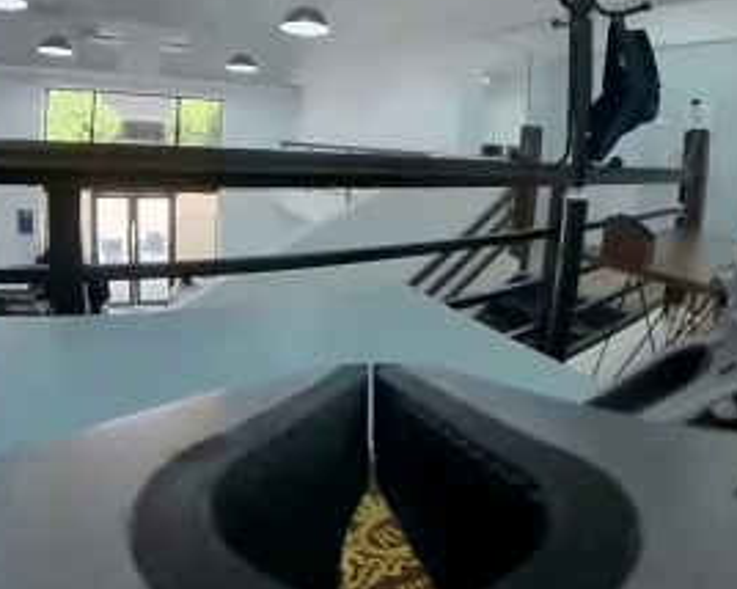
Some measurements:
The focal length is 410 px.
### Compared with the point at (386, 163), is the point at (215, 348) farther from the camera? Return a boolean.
False

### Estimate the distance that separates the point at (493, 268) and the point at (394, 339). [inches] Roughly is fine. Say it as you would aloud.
One hundred fifteen inches

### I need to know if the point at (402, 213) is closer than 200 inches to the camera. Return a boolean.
True

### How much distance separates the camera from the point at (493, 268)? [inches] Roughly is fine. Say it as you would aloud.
One hundred thirty-four inches

